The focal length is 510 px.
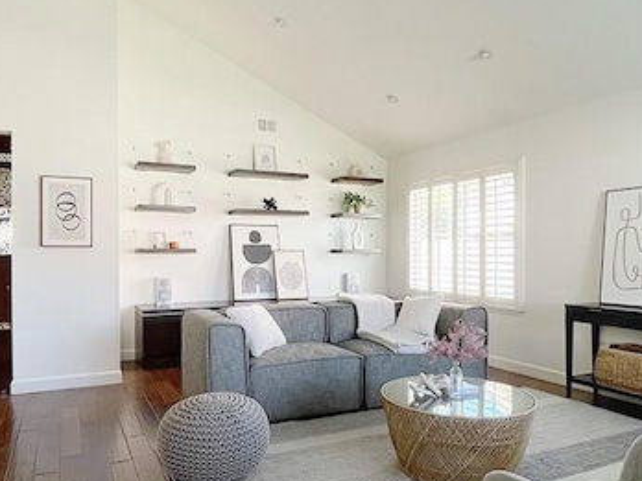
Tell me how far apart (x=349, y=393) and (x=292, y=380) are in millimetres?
493

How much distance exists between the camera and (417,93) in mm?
5520

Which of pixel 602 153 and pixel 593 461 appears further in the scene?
pixel 602 153

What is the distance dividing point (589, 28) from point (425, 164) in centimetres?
284

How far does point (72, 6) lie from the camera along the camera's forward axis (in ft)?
15.7

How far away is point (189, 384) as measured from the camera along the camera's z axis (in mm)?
3830

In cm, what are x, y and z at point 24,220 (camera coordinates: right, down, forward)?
(-259, -16, 449)

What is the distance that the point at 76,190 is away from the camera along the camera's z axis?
467 cm

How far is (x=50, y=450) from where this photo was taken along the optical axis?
9.99 ft

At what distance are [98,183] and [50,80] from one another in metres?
0.97

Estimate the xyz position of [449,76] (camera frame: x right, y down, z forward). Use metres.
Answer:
(1.21, -1.52, 5.06)

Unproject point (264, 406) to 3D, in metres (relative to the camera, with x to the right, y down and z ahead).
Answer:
(-0.40, 1.20, 3.57)

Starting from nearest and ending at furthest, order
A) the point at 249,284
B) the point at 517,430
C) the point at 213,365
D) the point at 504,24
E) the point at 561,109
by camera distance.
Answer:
the point at 517,430 < the point at 213,365 < the point at 504,24 < the point at 561,109 < the point at 249,284

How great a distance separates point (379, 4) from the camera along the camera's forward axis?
174 inches

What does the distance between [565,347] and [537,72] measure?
2431mm

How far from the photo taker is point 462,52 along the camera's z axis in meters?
4.65

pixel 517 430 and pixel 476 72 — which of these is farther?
pixel 476 72

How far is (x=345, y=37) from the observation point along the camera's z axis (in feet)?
16.6

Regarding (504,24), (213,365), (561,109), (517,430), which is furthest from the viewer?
(561,109)

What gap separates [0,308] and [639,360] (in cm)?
609

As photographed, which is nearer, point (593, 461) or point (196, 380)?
point (593, 461)

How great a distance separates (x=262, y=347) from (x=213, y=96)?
368cm

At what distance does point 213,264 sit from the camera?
6.22 metres
